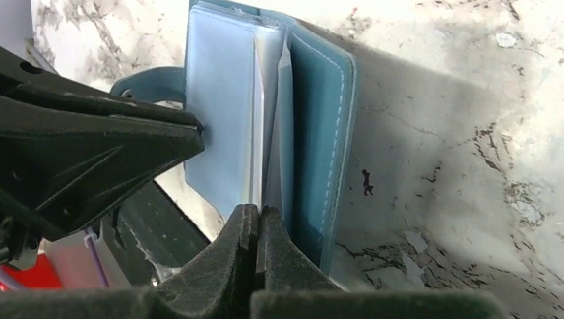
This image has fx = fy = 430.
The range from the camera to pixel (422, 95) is 5in.
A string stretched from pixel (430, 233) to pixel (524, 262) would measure 1in.
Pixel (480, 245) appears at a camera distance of 5in.
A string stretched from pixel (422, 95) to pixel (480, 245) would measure 2in.
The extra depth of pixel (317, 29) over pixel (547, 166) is 2in.
